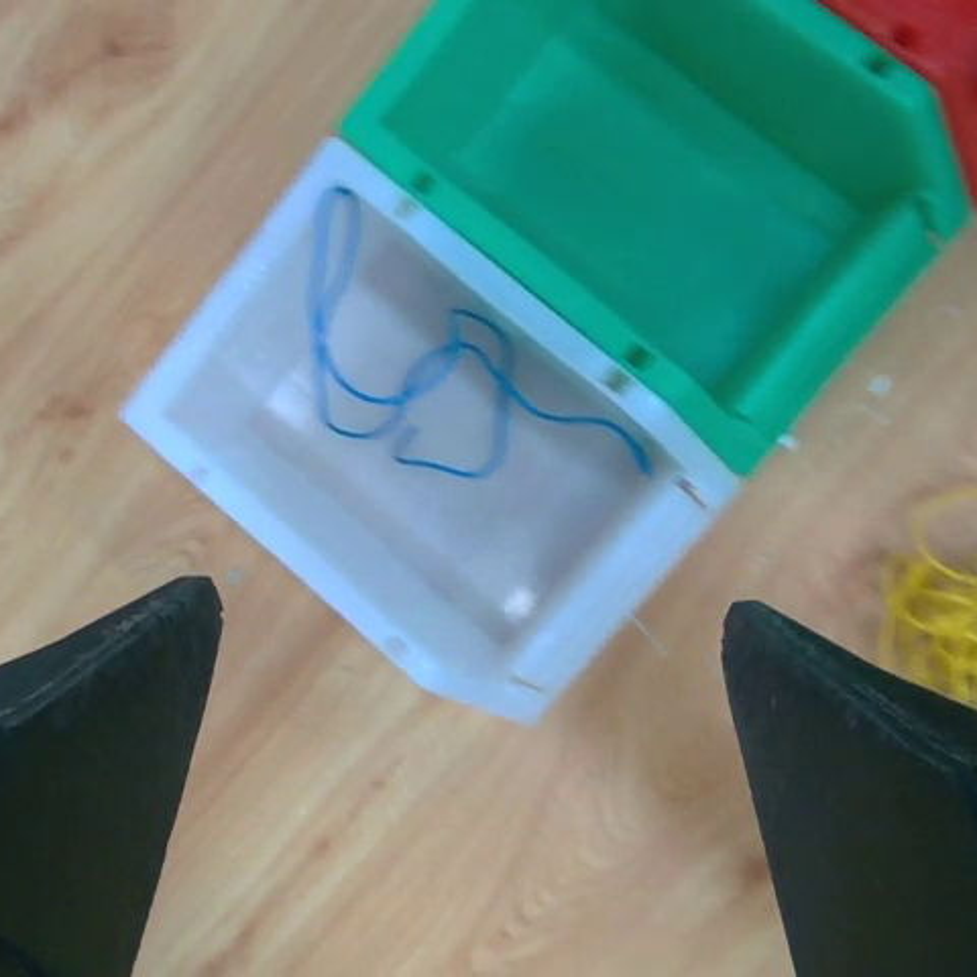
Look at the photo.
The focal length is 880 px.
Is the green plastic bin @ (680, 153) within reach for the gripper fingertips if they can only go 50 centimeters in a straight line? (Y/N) Y.
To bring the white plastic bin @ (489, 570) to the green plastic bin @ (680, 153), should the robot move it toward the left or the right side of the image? Right.
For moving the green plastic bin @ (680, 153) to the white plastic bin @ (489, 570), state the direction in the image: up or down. Down.
